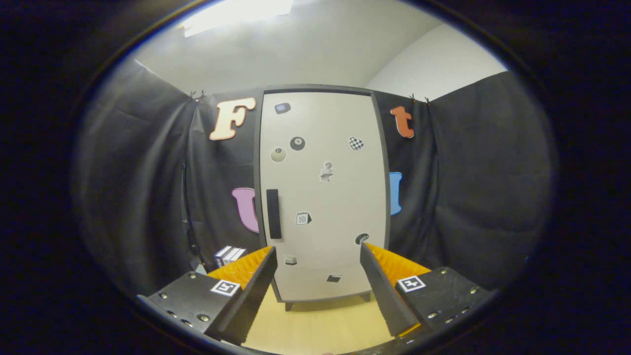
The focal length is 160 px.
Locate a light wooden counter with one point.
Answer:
(315, 325)

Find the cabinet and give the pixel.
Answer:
(323, 197)

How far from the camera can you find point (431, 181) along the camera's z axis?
3.057ft

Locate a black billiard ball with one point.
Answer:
[297,143]

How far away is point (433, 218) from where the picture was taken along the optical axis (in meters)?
0.936

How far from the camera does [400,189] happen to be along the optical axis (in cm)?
94.6

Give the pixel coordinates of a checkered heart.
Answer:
(356, 143)

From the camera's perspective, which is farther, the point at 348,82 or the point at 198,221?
the point at 348,82

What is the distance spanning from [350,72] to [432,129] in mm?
1523

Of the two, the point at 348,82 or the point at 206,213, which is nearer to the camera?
the point at 206,213

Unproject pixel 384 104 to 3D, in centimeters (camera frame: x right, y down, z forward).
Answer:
(45.5, -63.7, 94.1)

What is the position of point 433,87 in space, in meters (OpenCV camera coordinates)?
(0.993, -0.976, 0.886)

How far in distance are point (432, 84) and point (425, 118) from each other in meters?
0.482

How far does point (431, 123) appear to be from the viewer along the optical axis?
3.083ft

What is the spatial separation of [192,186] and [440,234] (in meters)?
1.697

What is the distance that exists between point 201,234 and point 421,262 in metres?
1.595

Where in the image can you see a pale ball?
(277, 155)

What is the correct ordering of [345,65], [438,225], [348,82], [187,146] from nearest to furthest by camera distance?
[187,146] < [438,225] < [345,65] < [348,82]

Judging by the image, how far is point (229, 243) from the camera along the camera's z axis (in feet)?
2.666

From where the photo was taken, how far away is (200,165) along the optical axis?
2.625 feet

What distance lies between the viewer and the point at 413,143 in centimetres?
95.4

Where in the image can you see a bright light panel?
(236, 15)

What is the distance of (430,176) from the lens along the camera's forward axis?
3.065ft
